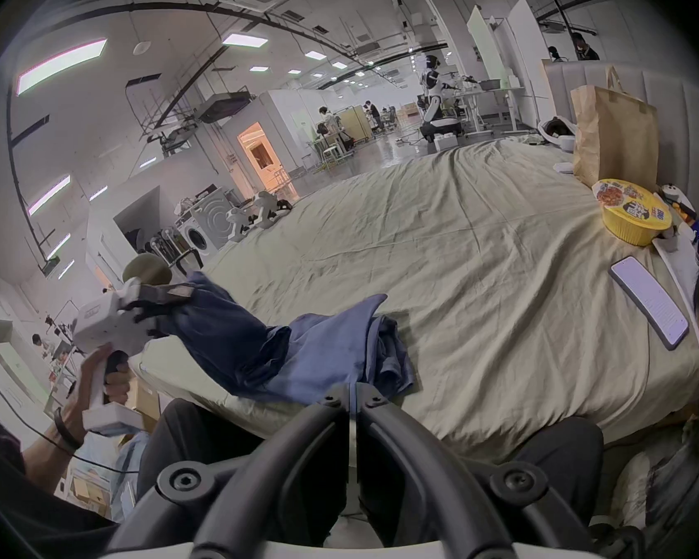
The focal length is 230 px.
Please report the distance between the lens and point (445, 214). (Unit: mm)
I'd estimate 498mm.

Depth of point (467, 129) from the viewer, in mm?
Roughly 3346mm from the viewpoint.

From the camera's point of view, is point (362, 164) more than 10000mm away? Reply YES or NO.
NO

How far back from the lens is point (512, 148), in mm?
683mm or so.

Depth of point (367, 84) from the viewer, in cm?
Roughly 549.5cm from the viewpoint.

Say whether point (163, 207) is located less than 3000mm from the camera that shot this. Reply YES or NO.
NO

